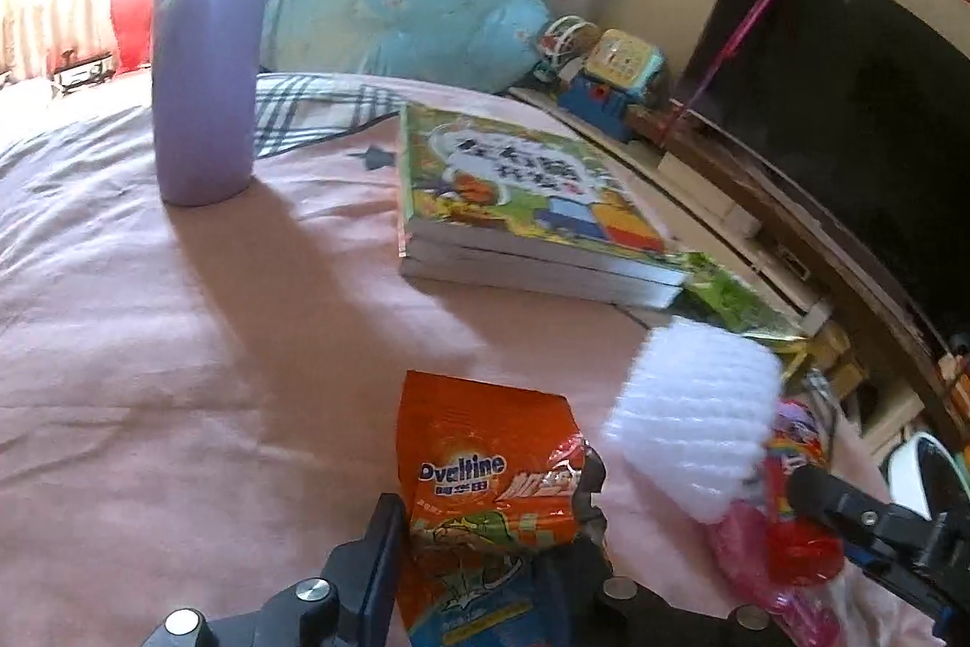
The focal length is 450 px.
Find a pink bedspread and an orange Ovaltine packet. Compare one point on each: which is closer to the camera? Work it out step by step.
Pink bedspread: pixel (162, 419), depth ≈ 13.0 cm
Orange Ovaltine packet: pixel (489, 459), depth ≈ 10.8 cm
Depths: 10.8 < 13.0
Closer to the camera: orange Ovaltine packet
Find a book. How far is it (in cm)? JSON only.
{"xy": [509, 193], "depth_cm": 22.8}
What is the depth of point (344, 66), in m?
1.10
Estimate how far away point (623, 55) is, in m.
1.03
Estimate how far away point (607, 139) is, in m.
1.12
